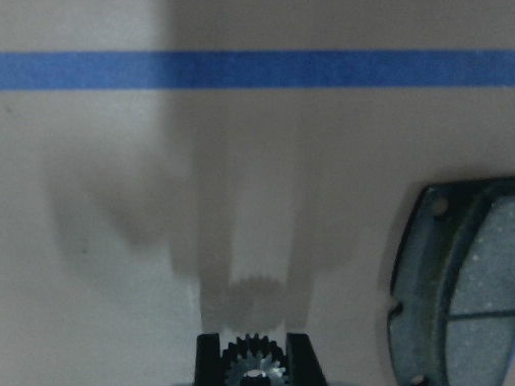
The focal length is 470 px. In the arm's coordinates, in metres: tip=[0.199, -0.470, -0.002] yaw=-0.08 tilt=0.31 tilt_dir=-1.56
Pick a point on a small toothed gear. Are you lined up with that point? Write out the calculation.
Small toothed gear: at (252, 384)
Going straight down, the gripper lands at: (252, 362)
Gap right in the picture: about -0.001 m
Gap up in the picture: about 0.001 m
Picture right, in the arm's axes = (cos(yaw), sin(yaw)) = (cos(-0.08), sin(-0.08)) = (0.997, -0.080)
Picture up, in the arm's axes = (-sin(yaw), cos(yaw)) = (0.080, 0.997)
Move = gap right * picture right + gap up * picture up = -0.001 * (0.997, -0.080) + 0.001 * (0.080, 0.997) = (-0.001, 0.001) m
Goal = tip + move = (0.199, -0.470) + (-0.001, 0.001) = (0.198, -0.469) m
Distance to move = sqrt((-0.001)^2 + 0.001^2) = 0.001 m
Lined up (within 0.02 m)? 0.001 < 0.02, so yes
